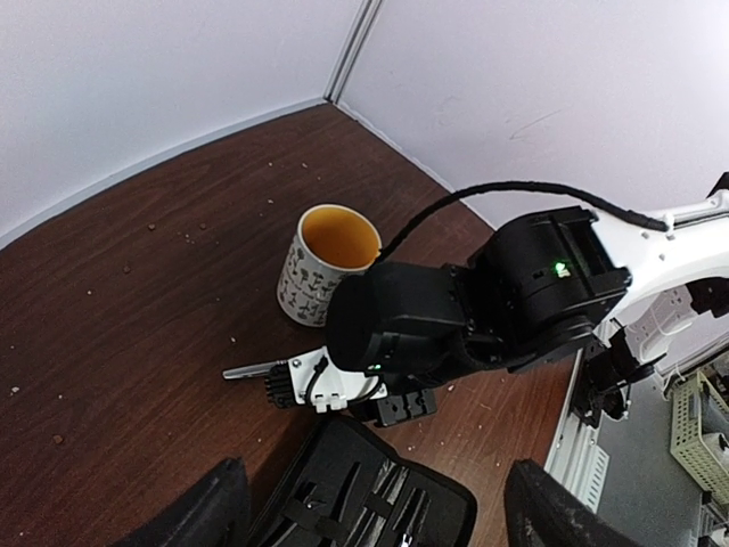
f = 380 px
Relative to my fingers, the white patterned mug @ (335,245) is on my left.
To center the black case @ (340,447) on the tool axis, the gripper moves 37 millimeters to the left and 204 millimeters down.
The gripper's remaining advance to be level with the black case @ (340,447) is 193 millimeters.
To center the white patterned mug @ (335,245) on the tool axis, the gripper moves 47 millimeters to the left and 48 millimeters down.
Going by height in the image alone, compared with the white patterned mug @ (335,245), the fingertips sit lower.
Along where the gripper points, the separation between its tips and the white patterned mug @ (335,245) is 340 millimeters.
